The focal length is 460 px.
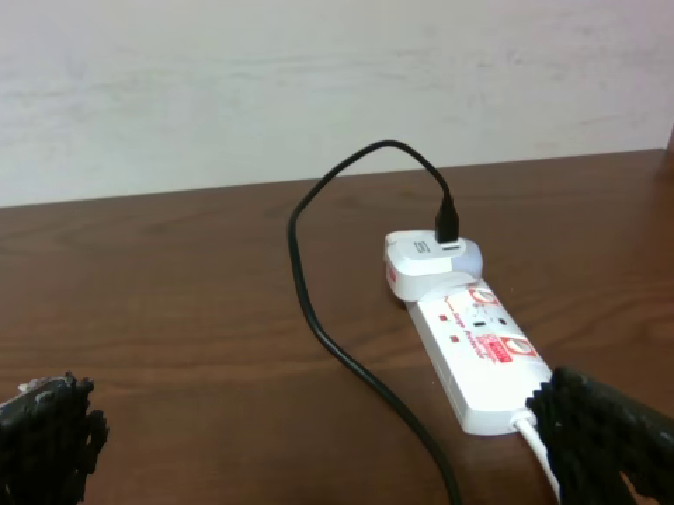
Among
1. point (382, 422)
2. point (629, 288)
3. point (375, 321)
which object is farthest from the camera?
point (629, 288)

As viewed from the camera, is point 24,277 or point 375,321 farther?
point 24,277

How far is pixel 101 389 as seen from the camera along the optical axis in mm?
311

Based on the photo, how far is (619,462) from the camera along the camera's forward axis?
77mm

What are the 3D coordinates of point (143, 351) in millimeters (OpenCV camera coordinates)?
(-149, 77, 342)

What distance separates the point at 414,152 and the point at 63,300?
452 millimetres

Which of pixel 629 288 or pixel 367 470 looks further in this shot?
pixel 629 288

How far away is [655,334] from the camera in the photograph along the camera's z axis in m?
0.352

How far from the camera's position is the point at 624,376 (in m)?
0.318

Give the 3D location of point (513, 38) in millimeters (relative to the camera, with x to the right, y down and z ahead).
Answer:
(215, -262, 570)

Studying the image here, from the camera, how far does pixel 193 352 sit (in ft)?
1.118

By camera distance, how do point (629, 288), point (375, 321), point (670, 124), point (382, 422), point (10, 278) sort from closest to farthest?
1. point (382, 422)
2. point (375, 321)
3. point (629, 288)
4. point (10, 278)
5. point (670, 124)

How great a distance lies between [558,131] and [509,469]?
52.5cm

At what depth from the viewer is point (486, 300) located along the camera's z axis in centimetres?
34.7

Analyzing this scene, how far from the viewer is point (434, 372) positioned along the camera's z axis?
319mm

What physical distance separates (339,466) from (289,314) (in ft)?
0.462

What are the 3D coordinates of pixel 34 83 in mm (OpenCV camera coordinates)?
(-356, -200, 507)

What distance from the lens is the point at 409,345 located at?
342 millimetres

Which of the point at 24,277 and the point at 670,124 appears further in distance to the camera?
the point at 670,124

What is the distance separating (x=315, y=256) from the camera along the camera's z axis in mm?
450

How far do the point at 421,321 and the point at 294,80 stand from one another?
35.6 centimetres

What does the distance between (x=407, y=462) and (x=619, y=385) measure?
15.7cm

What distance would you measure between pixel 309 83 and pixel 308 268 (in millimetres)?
258
